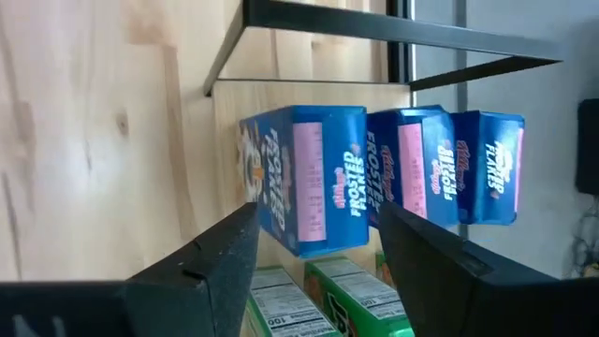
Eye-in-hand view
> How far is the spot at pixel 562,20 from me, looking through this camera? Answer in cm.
Approximately 184.9 centimeters.
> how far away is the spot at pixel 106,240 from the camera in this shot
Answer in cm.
Approximately 25.7 centimeters.
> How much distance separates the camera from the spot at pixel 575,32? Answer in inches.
Approximately 74.8 inches.
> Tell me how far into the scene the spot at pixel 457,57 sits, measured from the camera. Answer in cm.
Approximately 154.7 centimeters.
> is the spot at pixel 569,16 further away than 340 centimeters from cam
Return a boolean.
False
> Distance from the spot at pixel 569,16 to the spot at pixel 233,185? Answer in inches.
Approximately 100.6 inches.
